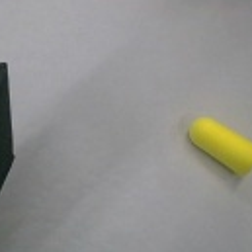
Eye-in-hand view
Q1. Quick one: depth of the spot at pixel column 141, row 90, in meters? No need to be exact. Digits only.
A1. 0.16

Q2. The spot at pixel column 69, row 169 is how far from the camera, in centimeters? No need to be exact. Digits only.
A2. 14

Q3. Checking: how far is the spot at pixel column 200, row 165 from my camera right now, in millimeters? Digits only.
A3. 157

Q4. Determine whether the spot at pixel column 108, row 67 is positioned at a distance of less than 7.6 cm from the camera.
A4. No

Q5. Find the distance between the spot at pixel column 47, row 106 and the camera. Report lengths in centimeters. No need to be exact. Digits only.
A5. 14

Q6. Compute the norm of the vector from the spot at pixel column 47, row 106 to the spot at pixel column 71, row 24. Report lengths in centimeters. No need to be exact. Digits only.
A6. 4

